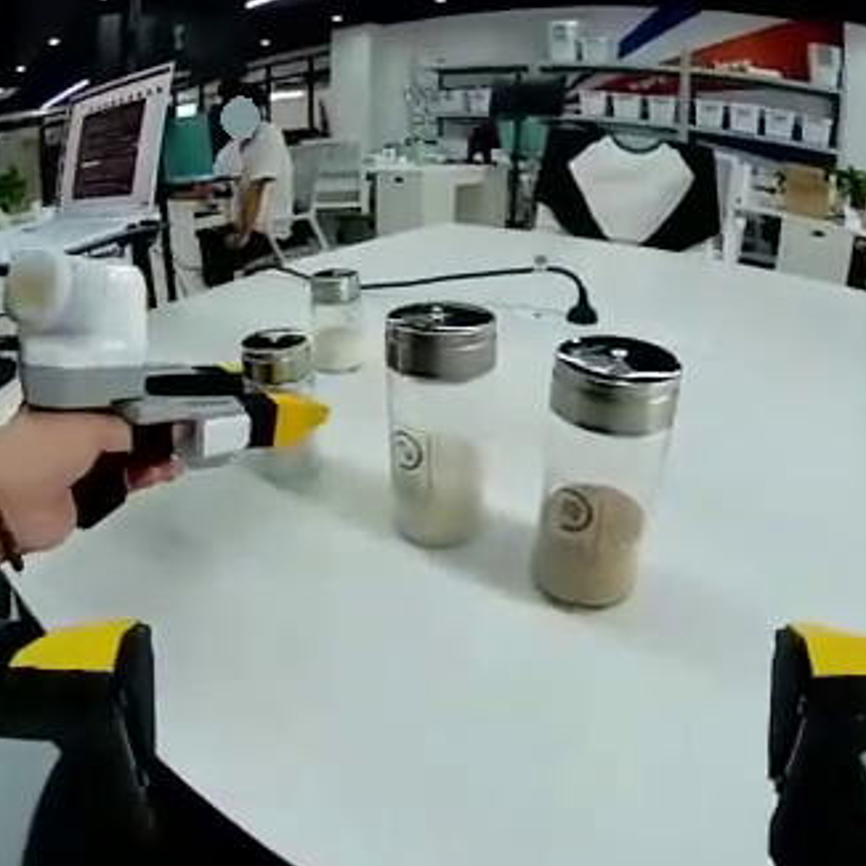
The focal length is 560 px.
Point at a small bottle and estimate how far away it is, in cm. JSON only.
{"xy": [612, 383], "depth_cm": 20.3}
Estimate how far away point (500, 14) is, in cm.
496.7
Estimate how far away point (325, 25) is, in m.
5.32
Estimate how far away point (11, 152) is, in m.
4.34
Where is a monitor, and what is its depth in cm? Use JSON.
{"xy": [110, 168], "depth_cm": 74.5}
